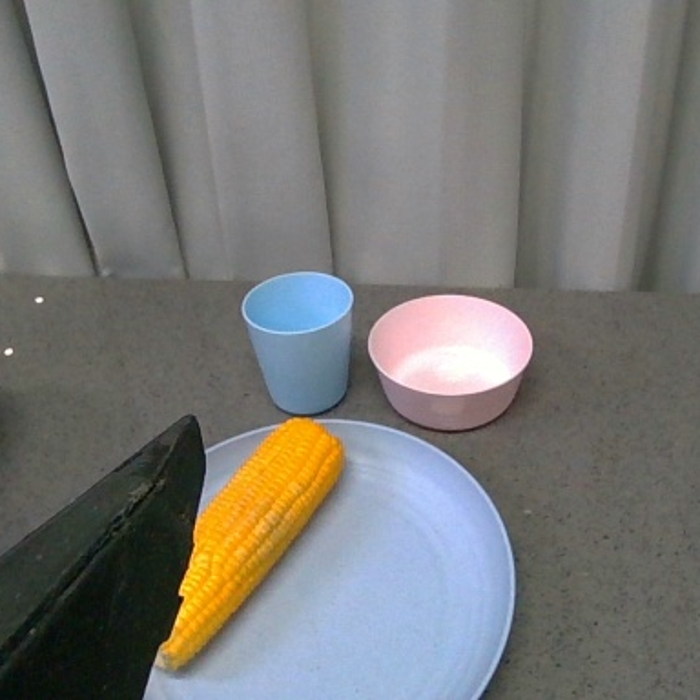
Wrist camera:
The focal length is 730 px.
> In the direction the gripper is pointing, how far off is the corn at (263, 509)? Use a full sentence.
In the gripper's forward direction, the gap from the tips to the corn at (263, 509) measures 19.7 cm.
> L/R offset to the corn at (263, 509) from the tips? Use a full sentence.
To line the gripper up with the corn at (263, 509), it needs to move 9.7 cm to the left.
